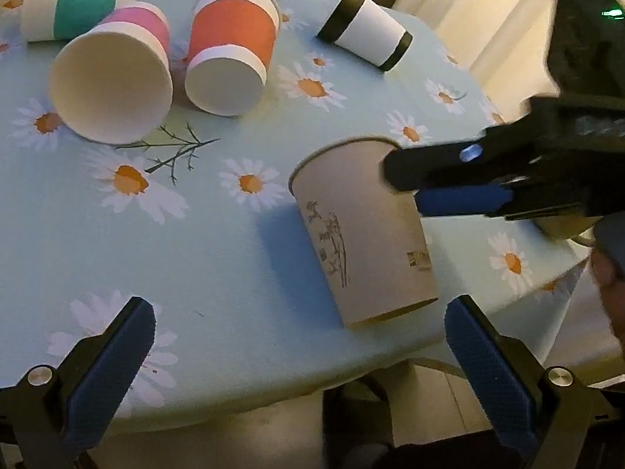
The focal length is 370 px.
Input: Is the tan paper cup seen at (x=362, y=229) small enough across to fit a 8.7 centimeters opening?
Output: Yes
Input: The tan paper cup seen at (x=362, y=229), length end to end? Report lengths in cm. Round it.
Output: Around 9 centimeters
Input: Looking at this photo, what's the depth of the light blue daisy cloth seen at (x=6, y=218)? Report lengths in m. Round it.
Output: Around 0.15 meters
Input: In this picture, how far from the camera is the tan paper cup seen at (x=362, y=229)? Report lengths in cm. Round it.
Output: Around 17 centimeters
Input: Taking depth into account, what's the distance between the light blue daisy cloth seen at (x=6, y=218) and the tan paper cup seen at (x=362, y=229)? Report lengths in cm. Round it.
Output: Around 19 centimeters
